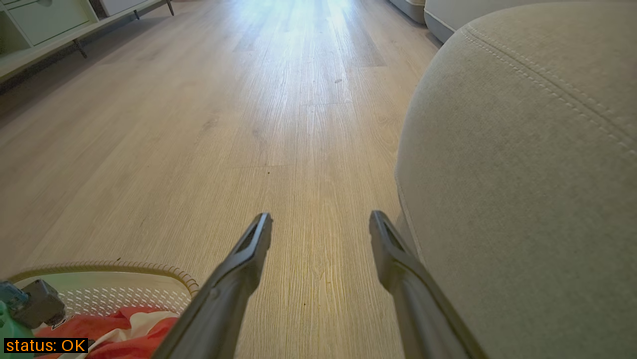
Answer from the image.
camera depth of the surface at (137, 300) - 0.30 m.
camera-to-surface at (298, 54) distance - 1.21 m.
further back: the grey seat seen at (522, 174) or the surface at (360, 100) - The surface at (360, 100).
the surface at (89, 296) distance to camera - 0.30 m.
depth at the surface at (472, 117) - 0.20 m.
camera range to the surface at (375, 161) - 0.62 m.
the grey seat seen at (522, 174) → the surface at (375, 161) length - 0.47 m.
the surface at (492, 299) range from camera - 0.17 m.
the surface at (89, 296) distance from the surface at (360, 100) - 0.81 m.
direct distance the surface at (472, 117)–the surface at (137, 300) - 0.42 m.
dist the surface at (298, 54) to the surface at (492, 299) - 1.27 m.
